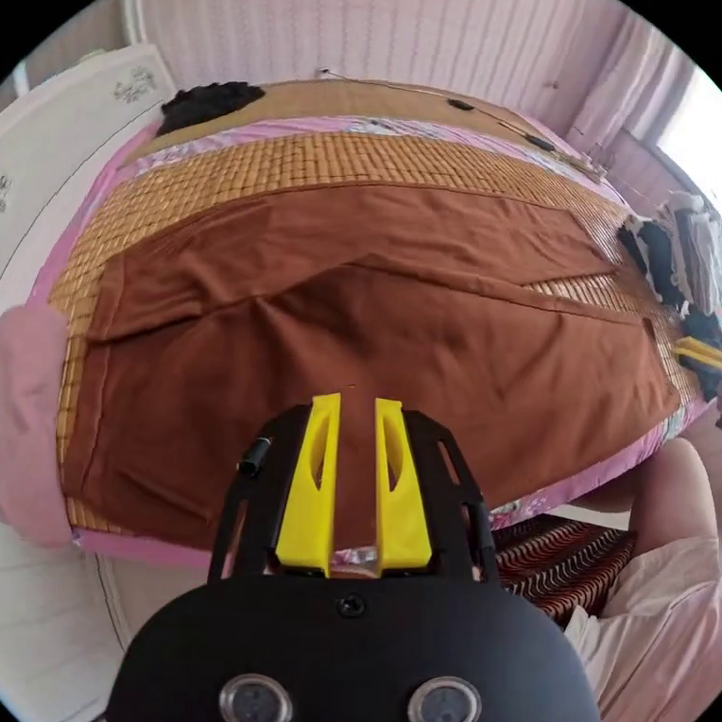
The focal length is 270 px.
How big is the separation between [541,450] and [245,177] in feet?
2.537

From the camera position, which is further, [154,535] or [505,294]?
[505,294]

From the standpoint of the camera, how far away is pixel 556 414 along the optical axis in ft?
1.049

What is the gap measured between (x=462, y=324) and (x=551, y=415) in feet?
0.609

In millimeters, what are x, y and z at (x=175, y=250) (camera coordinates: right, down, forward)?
(-319, -202, 379)

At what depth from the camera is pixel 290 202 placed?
44.4 cm

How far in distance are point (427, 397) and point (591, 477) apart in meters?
0.336

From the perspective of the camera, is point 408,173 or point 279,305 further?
point 408,173

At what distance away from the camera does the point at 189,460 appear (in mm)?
239

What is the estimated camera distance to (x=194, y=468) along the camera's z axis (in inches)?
9.33

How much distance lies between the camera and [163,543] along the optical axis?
0.215 metres

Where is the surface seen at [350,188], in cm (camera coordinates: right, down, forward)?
(-2.1, -35.1, 48.4)

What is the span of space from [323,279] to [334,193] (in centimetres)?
28.9

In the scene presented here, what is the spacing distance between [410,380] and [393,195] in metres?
0.407

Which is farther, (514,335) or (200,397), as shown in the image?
(514,335)

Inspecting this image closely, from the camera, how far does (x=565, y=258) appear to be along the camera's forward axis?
1.628 feet

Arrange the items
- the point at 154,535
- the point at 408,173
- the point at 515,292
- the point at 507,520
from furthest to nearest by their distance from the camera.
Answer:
1. the point at 408,173
2. the point at 515,292
3. the point at 507,520
4. the point at 154,535

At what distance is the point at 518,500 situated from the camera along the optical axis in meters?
0.281

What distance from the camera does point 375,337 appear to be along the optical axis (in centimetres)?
30.8

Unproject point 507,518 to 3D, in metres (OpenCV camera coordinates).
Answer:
(0.203, 0.207, 0.286)

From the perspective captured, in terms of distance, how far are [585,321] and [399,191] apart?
44.9 cm

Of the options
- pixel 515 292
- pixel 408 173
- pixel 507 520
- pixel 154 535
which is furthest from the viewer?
pixel 408 173

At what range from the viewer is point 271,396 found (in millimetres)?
269
